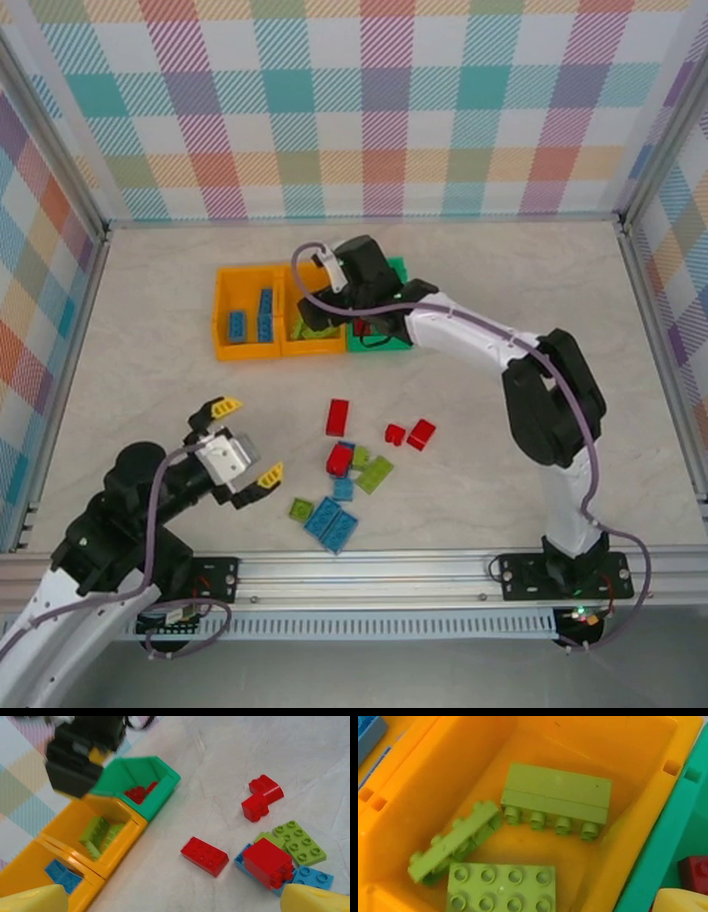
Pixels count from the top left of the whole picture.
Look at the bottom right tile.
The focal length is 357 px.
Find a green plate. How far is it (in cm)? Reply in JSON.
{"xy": [502, 892], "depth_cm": 20.6}
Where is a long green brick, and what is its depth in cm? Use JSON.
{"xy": [556, 795], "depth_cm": 21.5}
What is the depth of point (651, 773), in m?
0.18
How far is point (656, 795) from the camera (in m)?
0.16
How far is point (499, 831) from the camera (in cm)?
24.0
